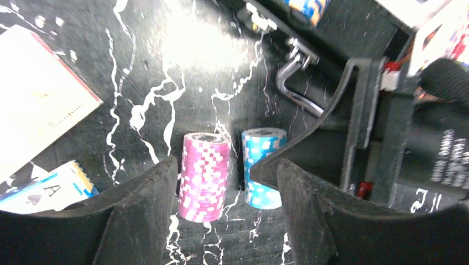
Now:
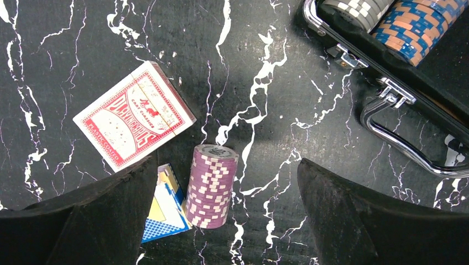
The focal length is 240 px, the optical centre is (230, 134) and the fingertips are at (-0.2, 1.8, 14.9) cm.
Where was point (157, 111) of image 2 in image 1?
[47, 93]
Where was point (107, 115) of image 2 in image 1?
out of view
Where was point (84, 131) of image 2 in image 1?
out of view
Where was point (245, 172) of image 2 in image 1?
[171, 155]
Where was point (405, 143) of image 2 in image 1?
[315, 105]
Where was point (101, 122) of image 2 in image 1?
out of view
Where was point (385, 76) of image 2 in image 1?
[292, 36]
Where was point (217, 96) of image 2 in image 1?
[125, 72]
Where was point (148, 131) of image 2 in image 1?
[37, 120]
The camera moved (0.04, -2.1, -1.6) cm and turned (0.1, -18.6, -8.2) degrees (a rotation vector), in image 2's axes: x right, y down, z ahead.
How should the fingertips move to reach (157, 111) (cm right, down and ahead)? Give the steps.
Same point in image 1: (47, 93)
Lens distortion: small
Corrected for the turn = (47, 93) rotated by (-0.1, 18.6, 8.2) degrees = (155, 83)
Shift in y = 83 − 111 = -28 px
Pixels from centre = 83 − 134 = -51 px
Depth = (focal length × move down − pixels from centre × move ahead) / shift = (240 × (-2.1) − (-51) × (-1.6)) / (-28) = (-504 − 81.6) / (-28) = -585.6 / (-28) = 20.9 cm
Right of the camera = (x − centre x) × depth / focal length = (157 − 230) × 20.9 / 240 = -6.4 cm
Down from the camera = (y − centre y) × depth / focal length = (111 − 134) × 20.9 / 240 = -2.0 cm
Offset = (right, down, depth) − fingertips = (-6.4, -2.0, 20.9) − (-0.2, 1.8, 14.9) = (-6.2, -3.8, 6.0) cm
Between the fingers? no
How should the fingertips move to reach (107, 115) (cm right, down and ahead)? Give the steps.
Same point in image 1: out of view, so can't triangulate
Depth ≈ 21.0 cm
Right of the camera = (x − centre x) × depth / focal length = (107 − 230) × 21.0 / 240 = -10.8 cm
Down from the camera = (y − centre y) × depth / focal length = (115 − 134) × 21.0 / 240 = -1.7 cm
Offset = (right, down, depth) − fingertips = (-10.8, -1.7, 21.0) − (-0.2, 1.8, 14.9) = (-10.6, -3.5, 6.1) cm
Between the fingers? no
